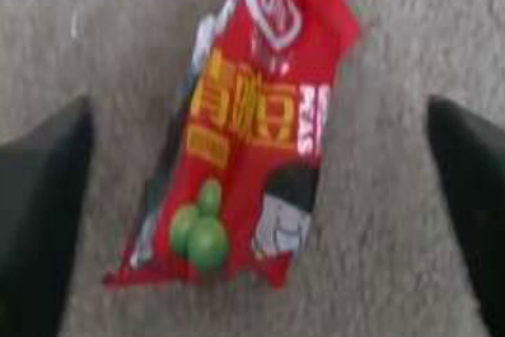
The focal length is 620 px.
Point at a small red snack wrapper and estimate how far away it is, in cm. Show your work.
Pixel: (229, 197)
Opposite edges: (178, 103), (321, 156)
Size in the image = √((321 - 178)² + (156 - 103)²) = 153 px
Actual size ≈ 3.4 cm
Depth = focal length × actual size / size in the image = 620 × 3.4 / 153 = 13.8 cm
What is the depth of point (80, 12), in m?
0.149
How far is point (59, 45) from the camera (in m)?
0.147
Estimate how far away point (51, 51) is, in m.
0.147
